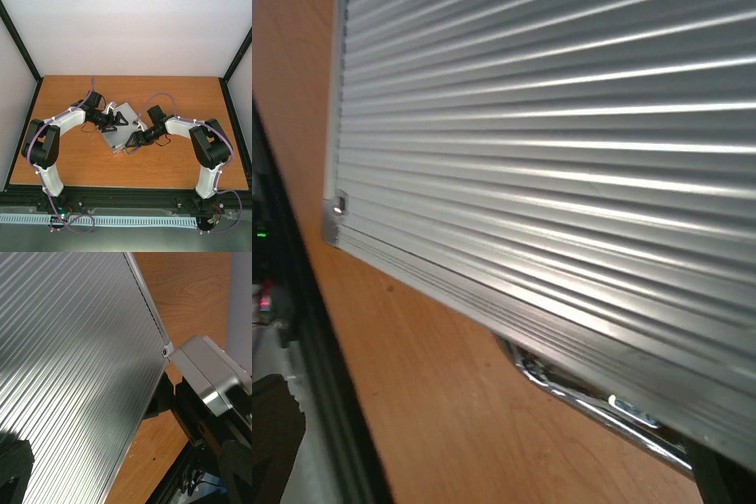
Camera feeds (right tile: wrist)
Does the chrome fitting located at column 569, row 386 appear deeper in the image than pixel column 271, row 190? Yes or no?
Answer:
No
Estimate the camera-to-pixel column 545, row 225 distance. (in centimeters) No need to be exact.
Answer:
Its depth is about 7 cm.
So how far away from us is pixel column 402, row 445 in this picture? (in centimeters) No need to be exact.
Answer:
About 23 cm.
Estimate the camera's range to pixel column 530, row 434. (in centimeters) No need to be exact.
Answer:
The depth is 16 cm.
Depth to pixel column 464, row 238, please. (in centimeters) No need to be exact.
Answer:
Somewhere near 9 cm.
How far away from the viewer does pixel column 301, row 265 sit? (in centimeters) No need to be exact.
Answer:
36 cm from the camera.
